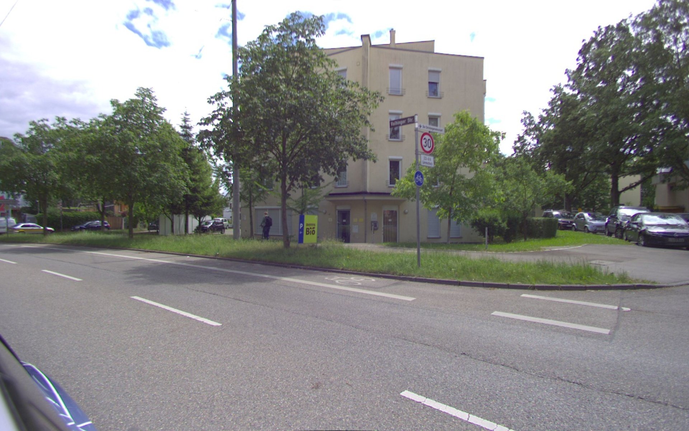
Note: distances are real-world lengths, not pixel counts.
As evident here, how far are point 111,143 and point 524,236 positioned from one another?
2788 centimetres

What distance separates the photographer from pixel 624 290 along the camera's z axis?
7.39 meters

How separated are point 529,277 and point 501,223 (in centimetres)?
1328

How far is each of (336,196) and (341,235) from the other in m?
3.56

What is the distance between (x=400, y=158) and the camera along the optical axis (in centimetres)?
2300

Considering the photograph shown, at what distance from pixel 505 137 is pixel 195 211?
2229cm

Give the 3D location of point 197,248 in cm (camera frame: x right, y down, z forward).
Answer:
(-634, 149, 1600)

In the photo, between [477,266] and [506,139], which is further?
[506,139]

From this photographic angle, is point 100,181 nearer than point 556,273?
No

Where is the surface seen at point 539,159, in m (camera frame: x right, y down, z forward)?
(24.42, -6.50, 43.73)

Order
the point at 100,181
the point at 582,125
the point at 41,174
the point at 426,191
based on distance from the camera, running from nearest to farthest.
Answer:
1. the point at 426,191
2. the point at 100,181
3. the point at 41,174
4. the point at 582,125

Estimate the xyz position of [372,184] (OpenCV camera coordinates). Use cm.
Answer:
(208, -183, 2262)

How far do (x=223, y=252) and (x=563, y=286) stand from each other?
11.8 m

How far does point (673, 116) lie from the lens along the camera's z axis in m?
30.1

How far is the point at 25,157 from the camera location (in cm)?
2436

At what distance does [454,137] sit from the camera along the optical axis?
15.4 m

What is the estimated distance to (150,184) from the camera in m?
19.3

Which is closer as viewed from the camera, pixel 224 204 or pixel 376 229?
pixel 376 229

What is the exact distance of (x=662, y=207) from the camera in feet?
141

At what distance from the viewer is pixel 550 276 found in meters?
8.16

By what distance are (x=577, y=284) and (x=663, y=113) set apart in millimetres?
24953

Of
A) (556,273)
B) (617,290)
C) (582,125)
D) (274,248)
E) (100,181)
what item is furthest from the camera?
(582,125)

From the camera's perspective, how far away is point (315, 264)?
35.8ft
